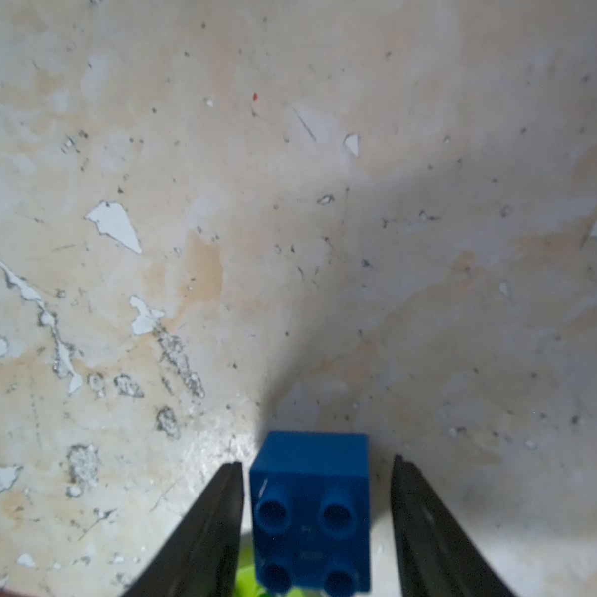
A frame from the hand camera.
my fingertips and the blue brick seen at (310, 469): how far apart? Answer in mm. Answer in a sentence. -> Right now, the blue brick seen at (310, 469) is 14 mm from the gripper tips.
